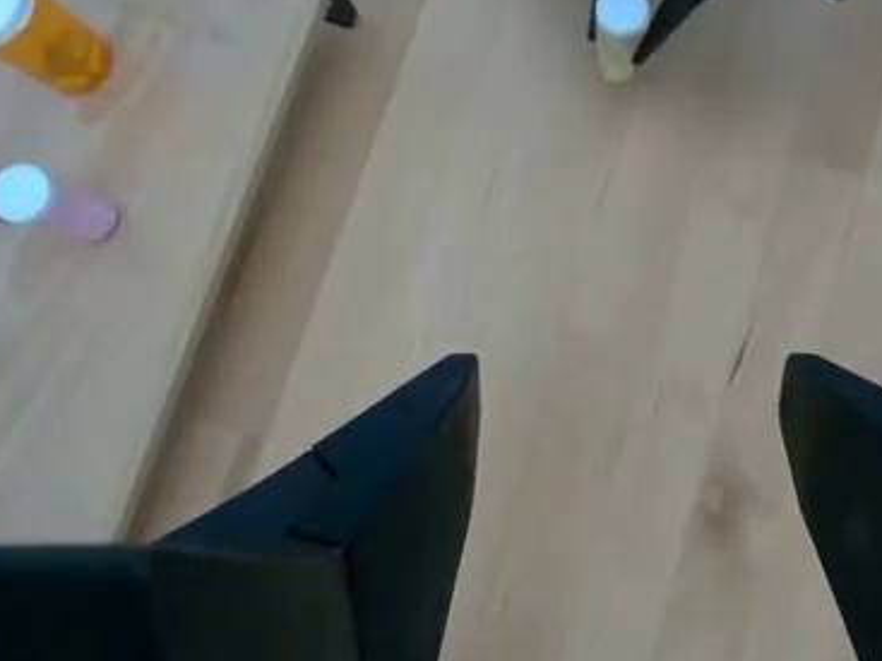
what sideways move puts the gripper in line with the orange bottle at [3, 18]? Roughly is fine. Reply in plain English.
Compared with the fingertips, the orange bottle at [3, 18] sits off to the side by 260 mm to the left.
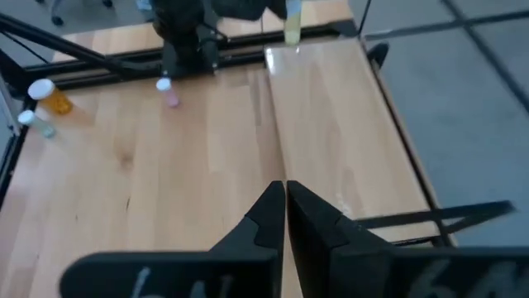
what sideways move puts the gripper in line with the yellowish bottle at [293, 23]? Roughly is fine. Reply in plain English.
Compared with the fingertips, the yellowish bottle at [293, 23] sits off to the side by 31 mm to the right.
